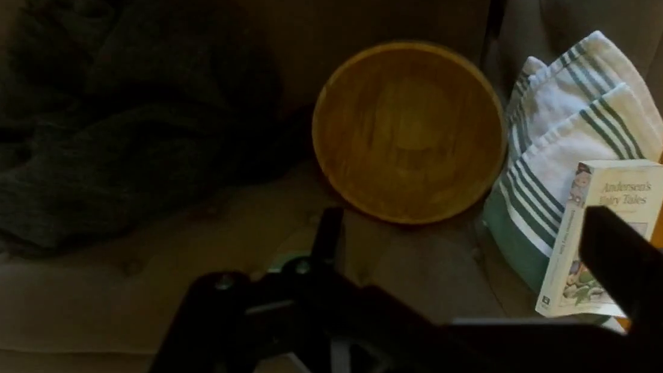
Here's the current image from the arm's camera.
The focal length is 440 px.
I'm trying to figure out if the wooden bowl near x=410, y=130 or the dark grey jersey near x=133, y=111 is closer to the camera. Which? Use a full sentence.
Of the wooden bowl near x=410, y=130 and the dark grey jersey near x=133, y=111, the lower depth value goes to the dark grey jersey.
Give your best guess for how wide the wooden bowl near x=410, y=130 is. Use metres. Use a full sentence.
The real width of the wooden bowl near x=410, y=130 is roughly 0.273 metres.
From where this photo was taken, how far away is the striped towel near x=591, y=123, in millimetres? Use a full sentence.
Along the camera's viewing axis, the striped towel near x=591, y=123 is 498 millimetres out.
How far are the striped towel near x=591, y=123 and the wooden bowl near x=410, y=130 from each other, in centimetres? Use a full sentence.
A straight line from the striped towel near x=591, y=123 to the wooden bowl near x=410, y=130 would be 30.9 centimetres long.
